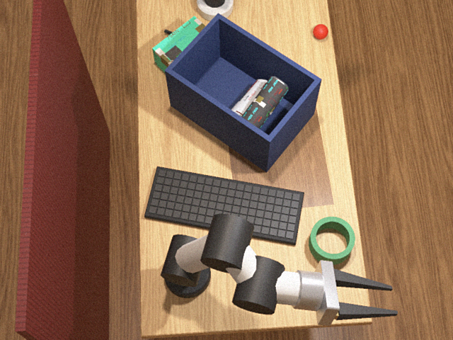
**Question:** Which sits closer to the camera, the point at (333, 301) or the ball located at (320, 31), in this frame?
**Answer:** the point at (333, 301)

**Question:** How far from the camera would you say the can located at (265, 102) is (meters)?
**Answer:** 1.67 meters

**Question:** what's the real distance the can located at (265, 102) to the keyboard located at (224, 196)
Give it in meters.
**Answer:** 0.24 meters

